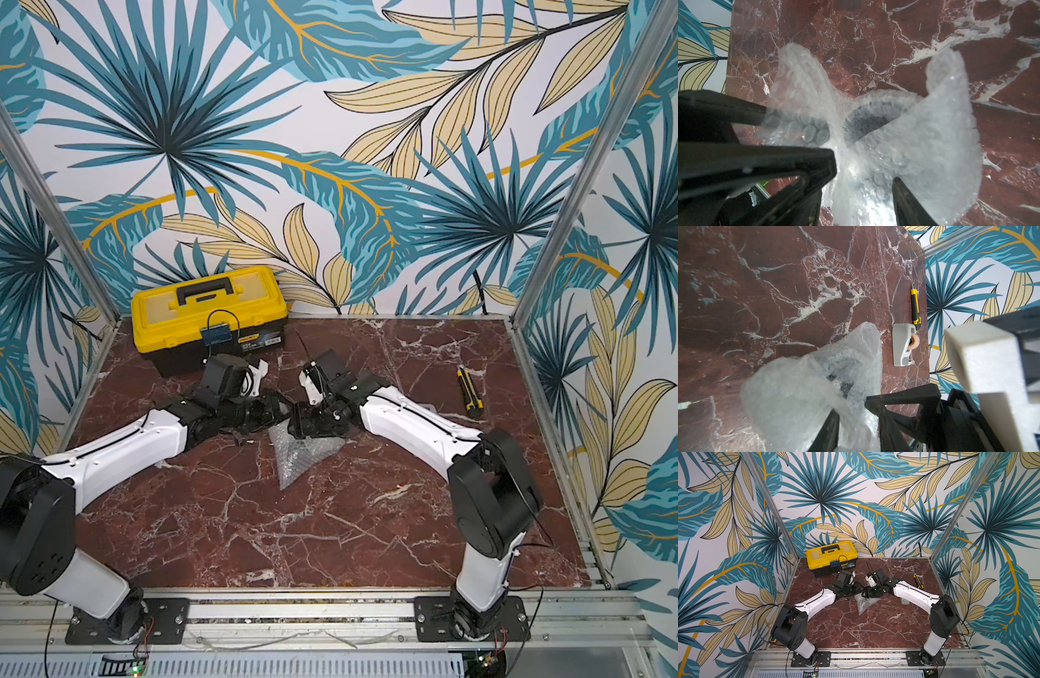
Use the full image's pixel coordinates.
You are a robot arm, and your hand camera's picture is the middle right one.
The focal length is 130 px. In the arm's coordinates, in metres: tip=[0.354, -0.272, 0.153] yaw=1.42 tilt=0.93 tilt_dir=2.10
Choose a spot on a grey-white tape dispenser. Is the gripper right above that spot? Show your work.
Grey-white tape dispenser: pixel (902, 345)
Spot straight below the gripper: (793, 379)
Gap right in the picture ≈ 0.273 m
Gap up in the picture ≈ 0.047 m
Picture right, in the arm's axes = (cos(yaw), sin(yaw)) = (cos(1.42), sin(1.42)) = (0.150, 0.989)
Picture up, in the arm's axes = (-sin(yaw), cos(yaw)) = (-0.989, 0.150)
Move = gap right × picture right + gap up × picture up = 0.273 × (0.150, 0.989) + 0.047 × (-0.989, 0.150) = (-0.006, 0.277) m
New position = tip + move = (0.354, -0.272) + (-0.006, 0.277) = (0.348, 0.005) m
Length of the move = √((-0.006)² + 0.277²) = 0.277 m
Lined up (within 0.02 m)? 0.277 ≥ 0.02, so no
